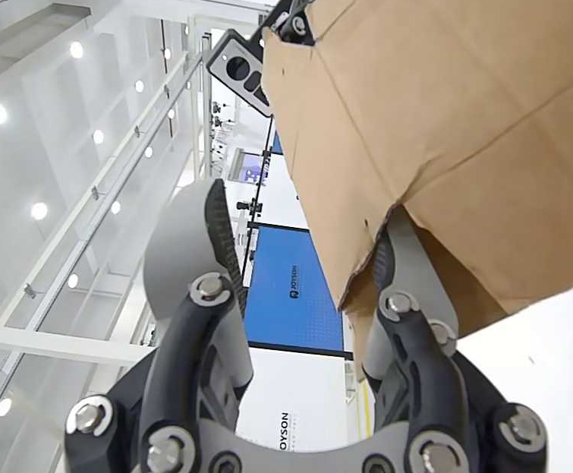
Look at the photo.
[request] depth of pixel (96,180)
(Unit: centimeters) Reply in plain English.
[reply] Along the camera's viewing axis, pixel (96,180) is 514.3 centimeters out.
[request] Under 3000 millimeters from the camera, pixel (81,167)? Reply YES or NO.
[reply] NO
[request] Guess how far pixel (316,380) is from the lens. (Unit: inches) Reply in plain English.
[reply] The distance between the lens and pixel (316,380) is 117.5 inches.
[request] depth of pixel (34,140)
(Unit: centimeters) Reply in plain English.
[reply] In this image, the depth of pixel (34,140) is roughly 436.0 centimeters.
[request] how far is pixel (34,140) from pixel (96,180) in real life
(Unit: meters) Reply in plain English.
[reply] The segment joining pixel (96,180) and pixel (34,140) has a length of 0.941 meters.
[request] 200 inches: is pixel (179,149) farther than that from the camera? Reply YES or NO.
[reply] YES
